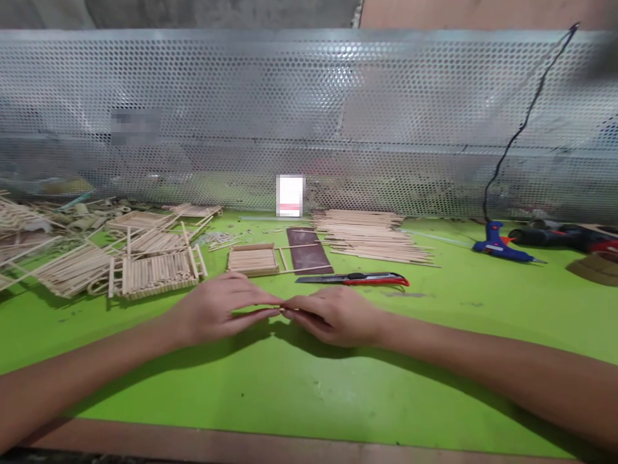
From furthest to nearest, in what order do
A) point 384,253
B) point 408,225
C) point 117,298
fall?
point 408,225
point 384,253
point 117,298

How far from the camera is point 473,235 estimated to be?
614 millimetres

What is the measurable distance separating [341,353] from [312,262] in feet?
0.677

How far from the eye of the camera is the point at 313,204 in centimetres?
76.1

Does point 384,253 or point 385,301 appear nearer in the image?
point 385,301

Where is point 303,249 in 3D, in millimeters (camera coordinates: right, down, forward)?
(-14, 54, 468)

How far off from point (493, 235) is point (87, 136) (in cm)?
186.4

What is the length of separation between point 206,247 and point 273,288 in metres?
0.213

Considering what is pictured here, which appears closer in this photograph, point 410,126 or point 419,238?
point 419,238

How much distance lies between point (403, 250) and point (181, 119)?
4.139 feet

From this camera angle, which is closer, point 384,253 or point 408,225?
point 384,253

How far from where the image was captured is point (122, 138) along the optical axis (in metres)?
1.016

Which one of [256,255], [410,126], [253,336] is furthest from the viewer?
[410,126]

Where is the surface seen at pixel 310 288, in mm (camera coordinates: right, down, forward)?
(1, 129, 351)

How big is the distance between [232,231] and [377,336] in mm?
434

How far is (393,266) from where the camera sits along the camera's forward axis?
0.438m

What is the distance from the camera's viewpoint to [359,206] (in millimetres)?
739

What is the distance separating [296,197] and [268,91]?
76.9 centimetres

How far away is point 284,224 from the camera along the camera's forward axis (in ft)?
1.938

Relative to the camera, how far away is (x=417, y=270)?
431 mm

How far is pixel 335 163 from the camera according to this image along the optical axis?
79.2 centimetres

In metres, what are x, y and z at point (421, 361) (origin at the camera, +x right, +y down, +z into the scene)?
(0.125, 0.193, 0.238)

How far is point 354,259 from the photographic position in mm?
447
